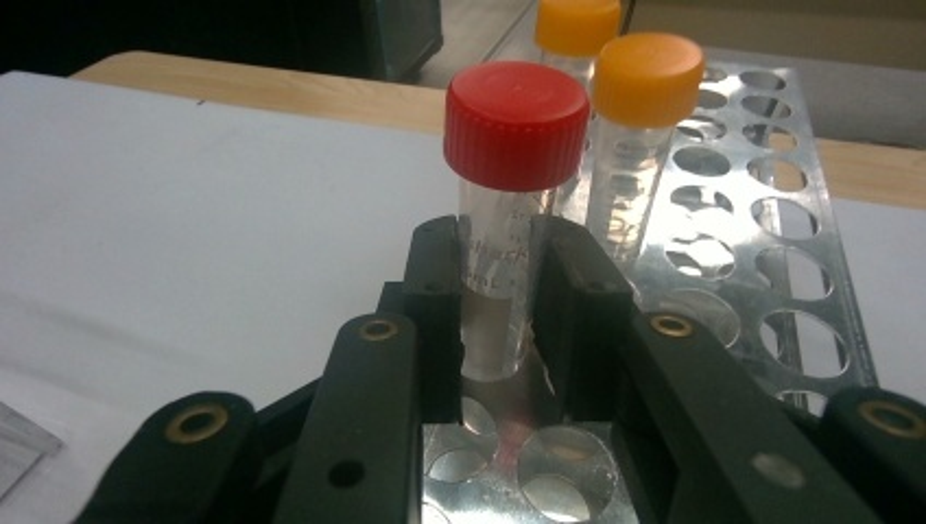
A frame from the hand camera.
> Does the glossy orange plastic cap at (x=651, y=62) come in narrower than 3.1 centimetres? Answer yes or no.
yes
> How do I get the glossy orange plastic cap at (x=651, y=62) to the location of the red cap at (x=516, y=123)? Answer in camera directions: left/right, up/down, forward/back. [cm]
left: 3.1 centimetres, down: 2.2 centimetres, back: 3.5 centimetres
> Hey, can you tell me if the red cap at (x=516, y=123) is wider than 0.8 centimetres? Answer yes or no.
yes
